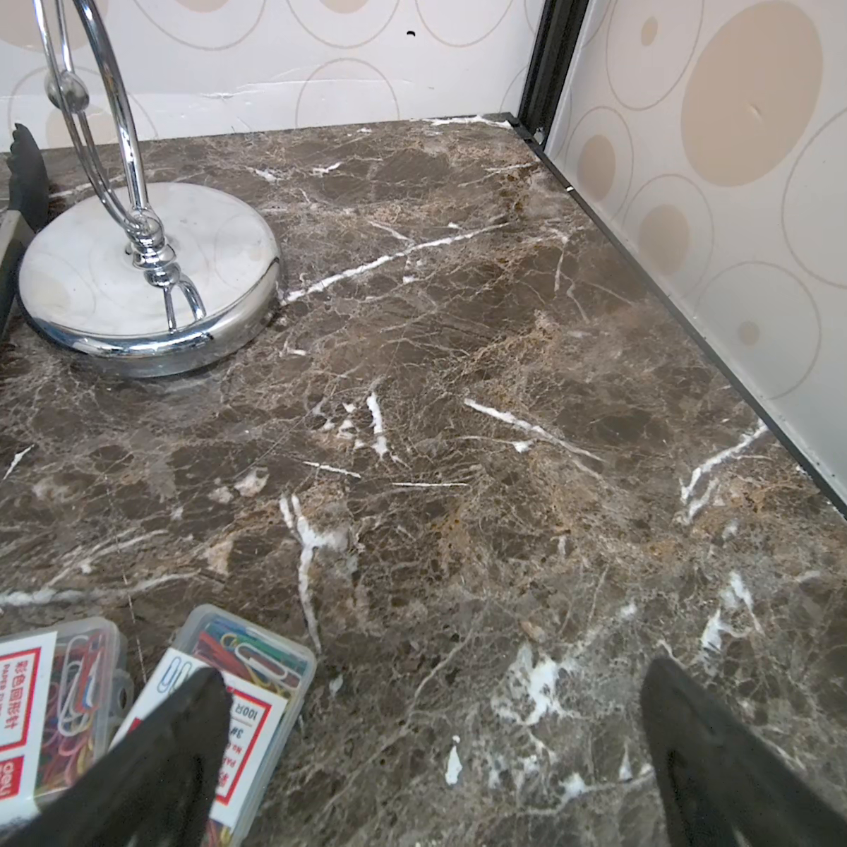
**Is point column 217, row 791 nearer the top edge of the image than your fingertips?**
no

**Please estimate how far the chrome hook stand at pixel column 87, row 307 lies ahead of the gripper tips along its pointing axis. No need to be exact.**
19 centimetres

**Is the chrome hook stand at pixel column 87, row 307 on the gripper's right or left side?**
left

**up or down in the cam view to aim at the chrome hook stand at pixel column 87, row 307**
up

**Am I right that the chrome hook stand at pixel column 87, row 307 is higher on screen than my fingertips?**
yes

